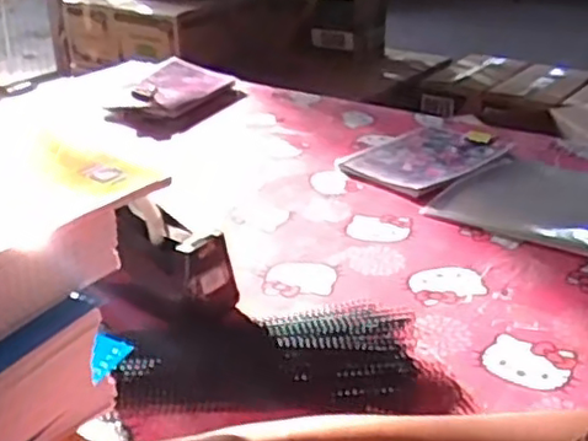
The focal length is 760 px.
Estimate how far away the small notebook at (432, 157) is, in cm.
114.2
